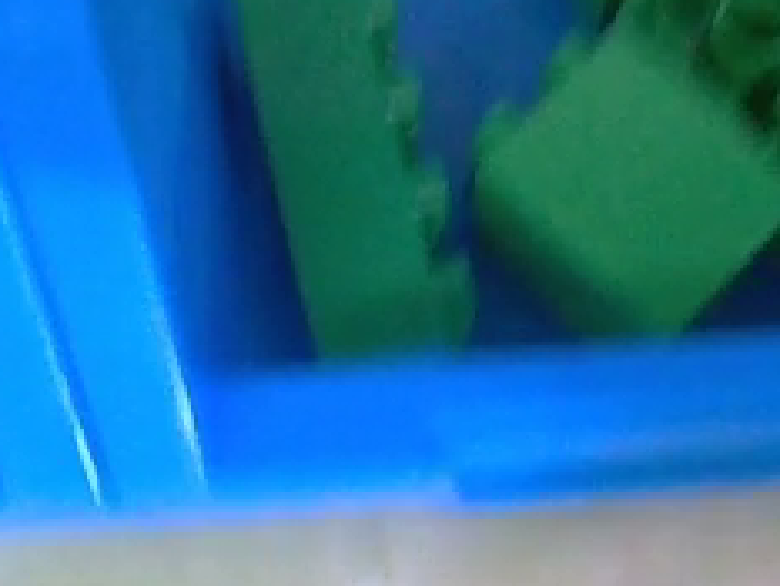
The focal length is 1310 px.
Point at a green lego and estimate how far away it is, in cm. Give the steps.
Pixel: (627, 195)
Endpoints: (533, 279), (715, 97)
Span in pixels = sqrt((715 - 533)^2 + (279 - 97)^2) = 257 px
Actual span ≈ 3.8 cm
Depth = focal length * actual span / span in pixels = 1310 * 3.8 / 257 = 19.4 cm
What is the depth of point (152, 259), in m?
0.13
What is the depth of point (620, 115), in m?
0.19
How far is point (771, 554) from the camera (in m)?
0.22
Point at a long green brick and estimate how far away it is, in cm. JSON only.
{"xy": [748, 1], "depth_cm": 20.7}
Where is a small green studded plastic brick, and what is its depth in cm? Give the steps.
Pixel: (339, 105)
Endpoints: (273, 172), (416, 136)
Span in pixels = sqrt((416 - 273)^2 + (172 - 136)^2) = 147 px
Actual span ≈ 2.2 cm
Depth = focal length * actual span / span in pixels = 1310 * 2.2 / 147 = 19.6 cm
